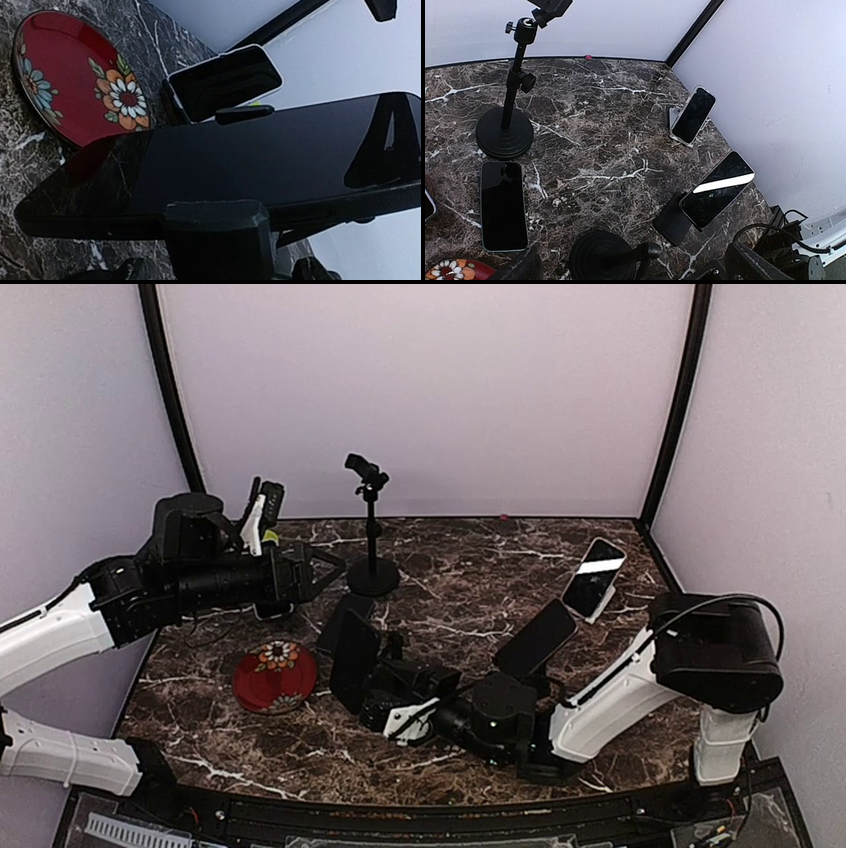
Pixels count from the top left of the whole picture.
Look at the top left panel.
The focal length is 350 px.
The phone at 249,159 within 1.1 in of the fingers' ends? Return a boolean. False
